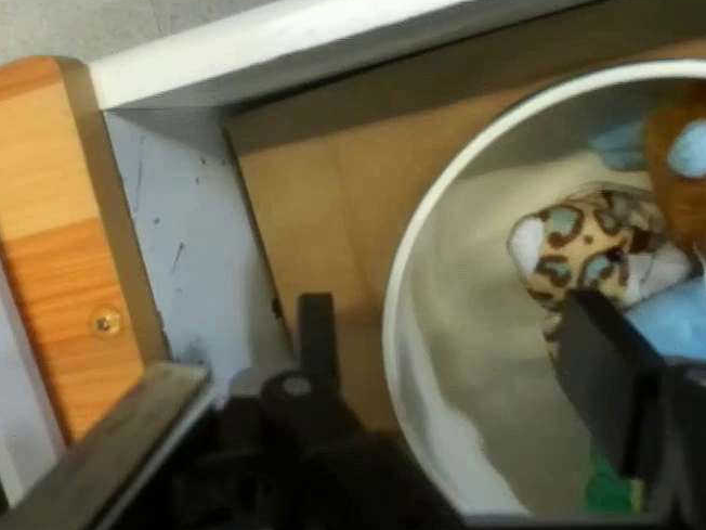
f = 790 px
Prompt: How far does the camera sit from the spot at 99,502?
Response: 9.2 cm

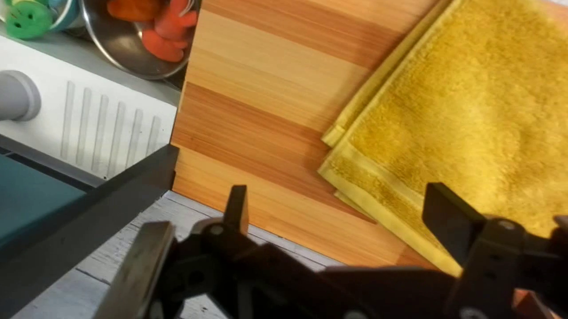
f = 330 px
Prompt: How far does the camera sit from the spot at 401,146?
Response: 25.1 cm

